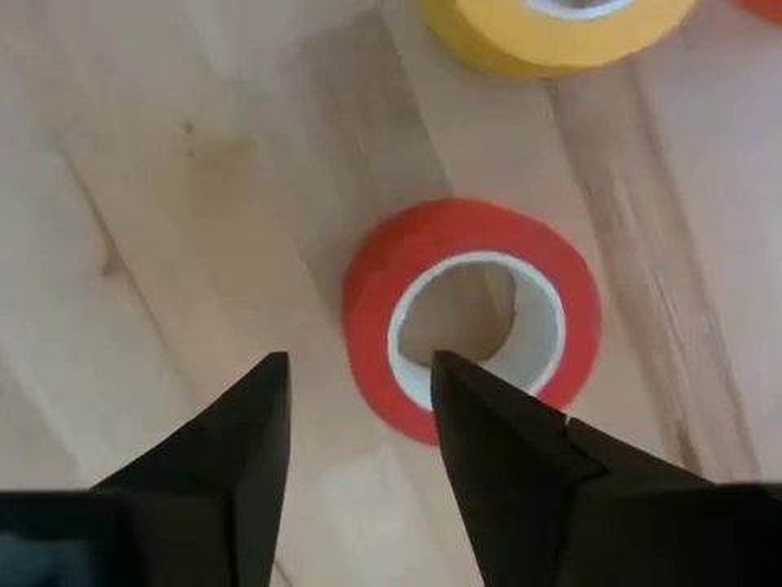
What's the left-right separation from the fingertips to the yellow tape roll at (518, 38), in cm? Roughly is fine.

Right: 3cm

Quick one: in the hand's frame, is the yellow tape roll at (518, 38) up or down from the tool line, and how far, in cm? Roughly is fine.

Up: 7cm

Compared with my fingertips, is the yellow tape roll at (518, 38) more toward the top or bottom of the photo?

Top

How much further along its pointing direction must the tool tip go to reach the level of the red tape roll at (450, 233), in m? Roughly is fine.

Roughly 0.03m

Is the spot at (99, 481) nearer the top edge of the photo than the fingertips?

No

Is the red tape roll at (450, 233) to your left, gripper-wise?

No

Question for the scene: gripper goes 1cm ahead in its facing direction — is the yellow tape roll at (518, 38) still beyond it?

Yes

